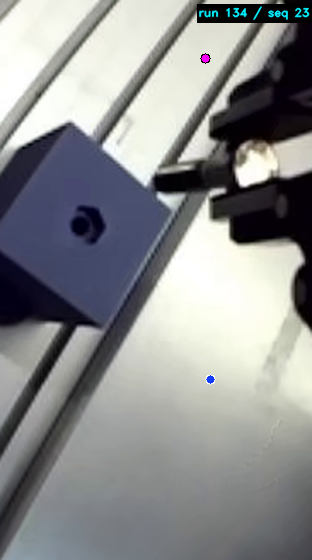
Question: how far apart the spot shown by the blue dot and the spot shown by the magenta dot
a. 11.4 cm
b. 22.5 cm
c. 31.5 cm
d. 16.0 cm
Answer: b

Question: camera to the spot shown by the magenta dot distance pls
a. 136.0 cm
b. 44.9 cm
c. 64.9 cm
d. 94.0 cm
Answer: b

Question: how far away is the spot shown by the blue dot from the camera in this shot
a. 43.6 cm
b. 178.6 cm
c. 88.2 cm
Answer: a

